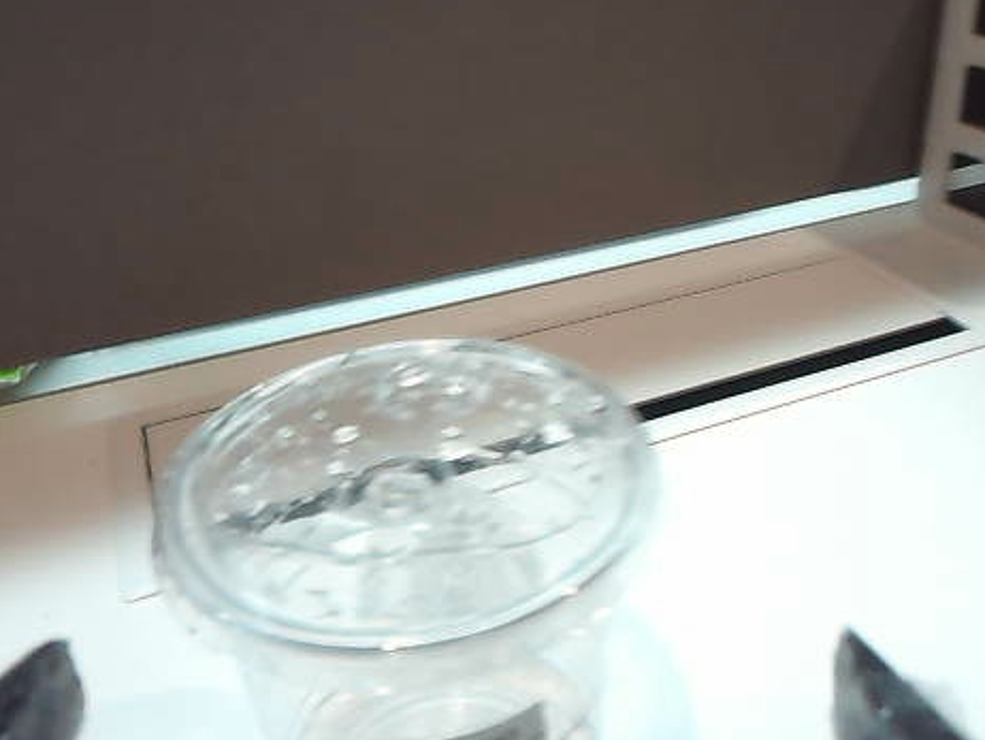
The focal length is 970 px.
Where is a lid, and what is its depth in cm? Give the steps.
Location: (410, 491)
Edges: (158, 535), (650, 453)
Size in the image = sqrt((650 - 158)^2 + (535 - 453)^2) = 499 px
True size: about 9.1 cm
Depth = focal length * true size / size in the image = 970 * 9.1 / 499 = 17.7 cm
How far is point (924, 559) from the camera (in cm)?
32.9
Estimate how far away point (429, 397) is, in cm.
20.5
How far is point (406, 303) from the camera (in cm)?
50.1
